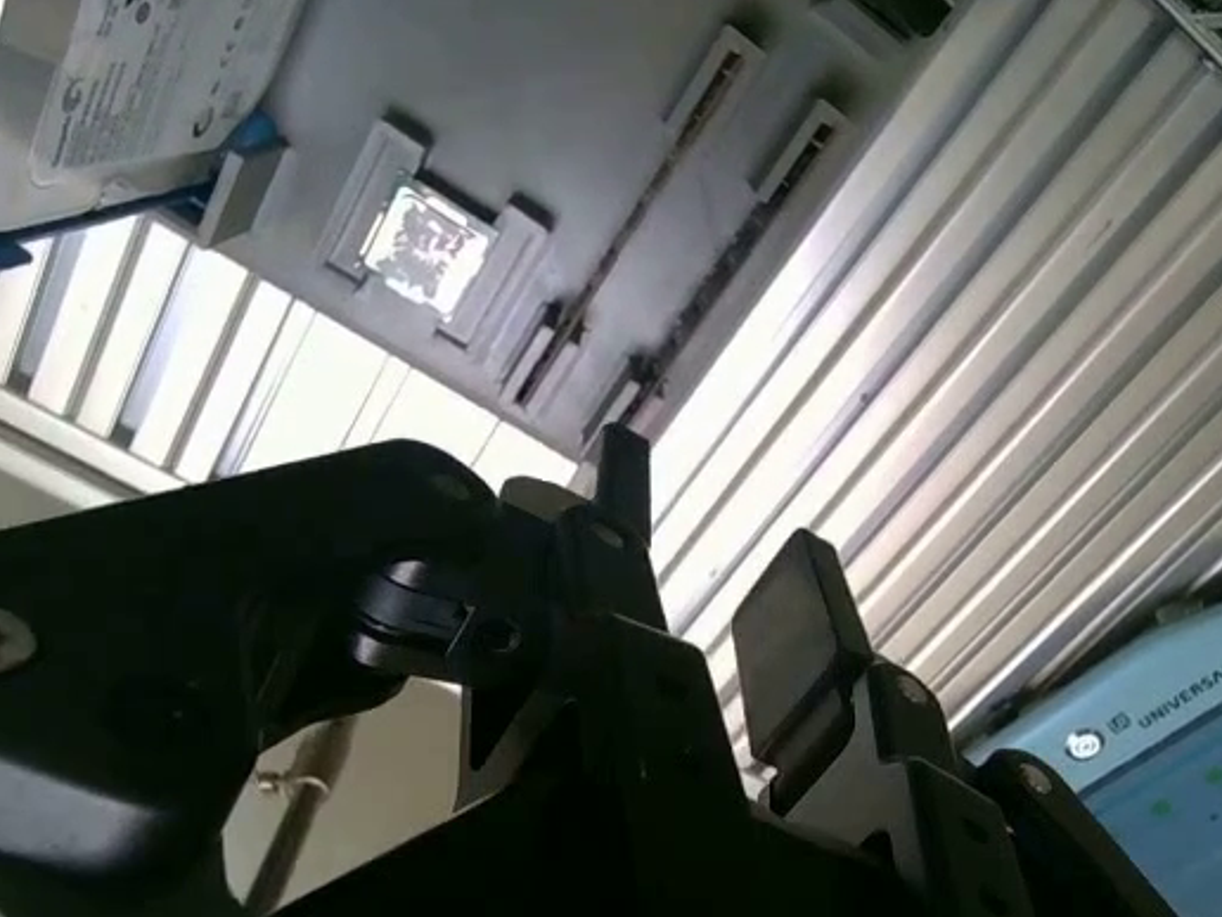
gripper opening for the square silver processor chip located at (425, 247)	36 mm
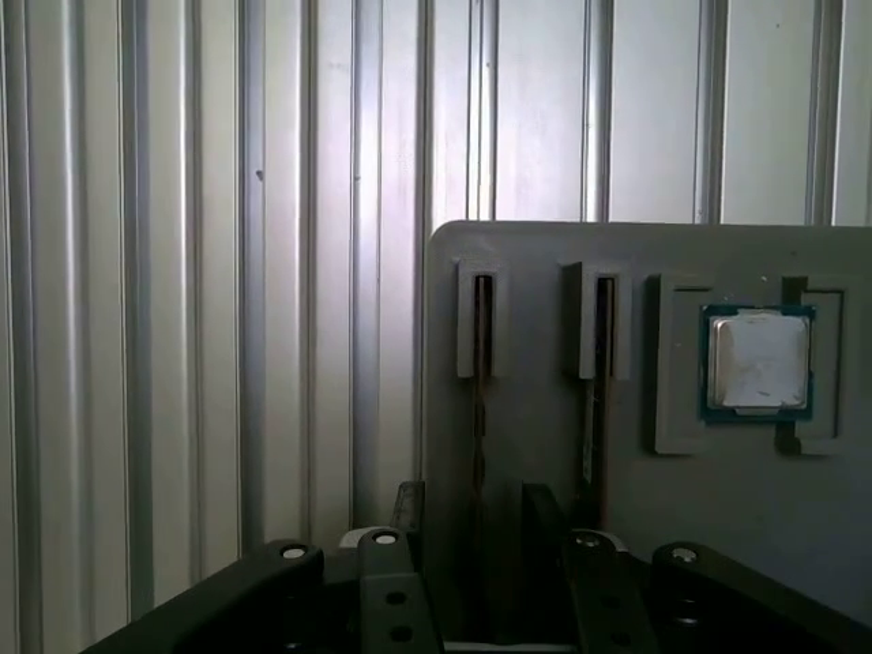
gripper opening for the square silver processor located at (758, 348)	32 mm
